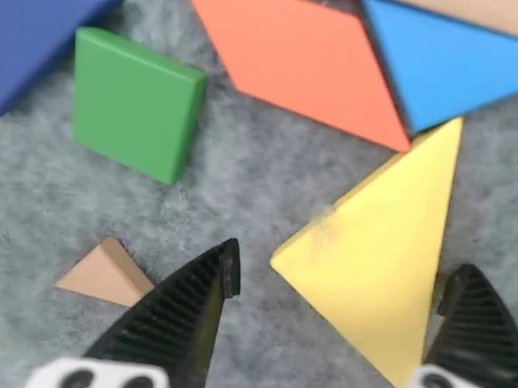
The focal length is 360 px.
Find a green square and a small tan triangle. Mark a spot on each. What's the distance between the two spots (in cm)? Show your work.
Green square: pixel (133, 100), depth: about 10.6 cm
Small tan triangle: pixel (106, 276), depth: about 14.0 cm
Offset in the image plane: about 6.3 cm
Depth offset = 14.0 - 10.6 = 3.4 cm
Distance = sqrt(offset in the image plane^2 + depth offset^2) = sqrt(6.3^2 + 3.4^2) = 7.2 cm
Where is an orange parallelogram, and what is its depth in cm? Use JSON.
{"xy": [299, 65], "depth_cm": 9.3}
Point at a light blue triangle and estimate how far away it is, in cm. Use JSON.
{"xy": [437, 65], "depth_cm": 8.6}
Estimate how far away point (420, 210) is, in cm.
10.3
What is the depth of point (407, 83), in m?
0.09
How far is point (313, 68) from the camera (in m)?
0.09
